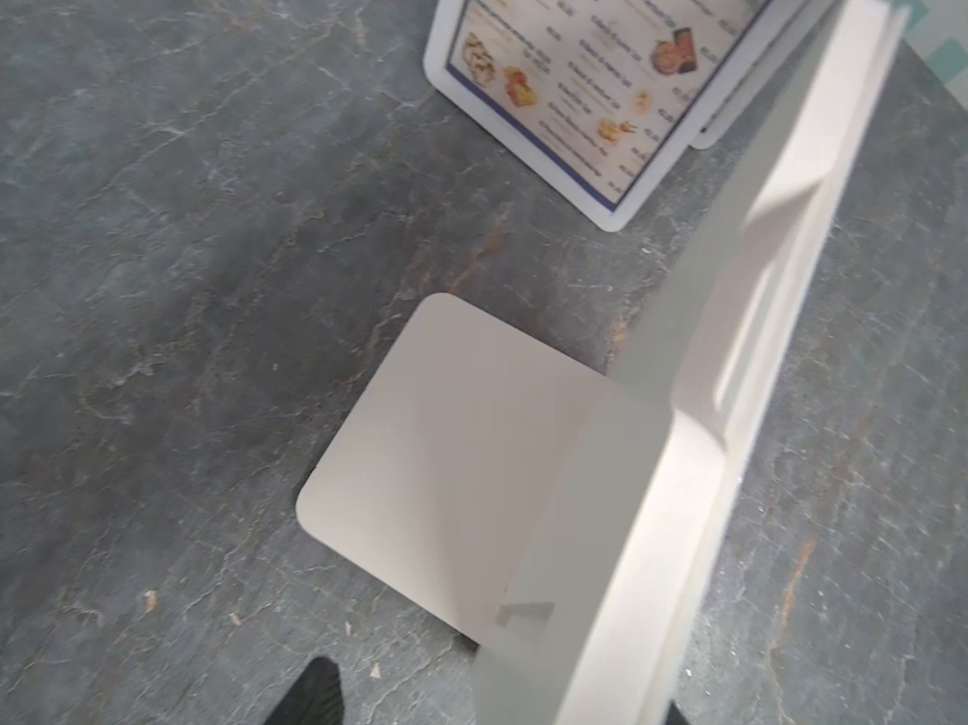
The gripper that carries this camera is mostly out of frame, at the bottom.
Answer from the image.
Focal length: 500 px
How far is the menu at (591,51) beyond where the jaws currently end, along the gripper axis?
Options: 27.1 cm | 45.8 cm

27.1 cm

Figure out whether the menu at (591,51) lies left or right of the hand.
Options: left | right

right

